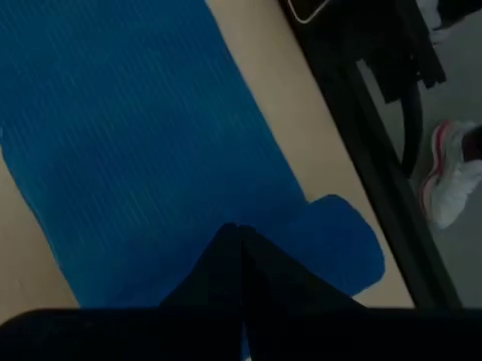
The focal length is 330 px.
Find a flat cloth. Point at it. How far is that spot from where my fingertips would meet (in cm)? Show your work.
Where the fingertips would meet: at (240, 240), depth ≈ 11.0 cm
Flat cloth: at (187, 217), depth ≈ 13.1 cm
Ahead = object depth - fingertip depth = 13.1 - 11.0 = 2.1 cm
Right of the fingertips ≈ -1.9 cm
Down from the fingertips ≈ -0.6 cm
Straight-line distance = √(ahead² + right² + down²) = √(2.1² + (-1.9)² + (-0.6)²) = 2.9 cm
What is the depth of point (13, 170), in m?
0.124
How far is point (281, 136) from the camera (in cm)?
13.7
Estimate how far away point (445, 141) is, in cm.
90.0
